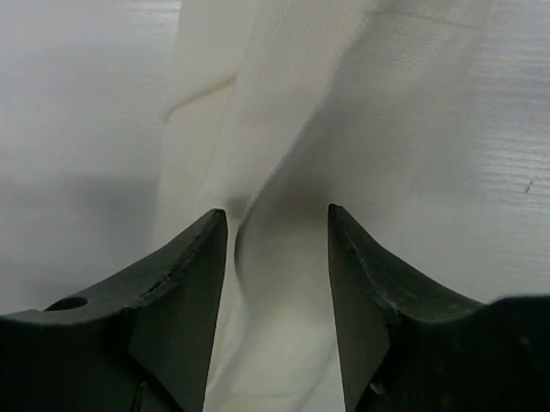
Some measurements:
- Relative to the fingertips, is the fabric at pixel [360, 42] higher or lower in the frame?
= higher
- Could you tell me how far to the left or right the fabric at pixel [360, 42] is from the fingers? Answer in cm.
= 2.9 to the right
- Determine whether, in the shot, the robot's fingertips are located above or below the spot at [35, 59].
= below
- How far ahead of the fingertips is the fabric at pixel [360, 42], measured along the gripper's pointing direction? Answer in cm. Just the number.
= 4.9
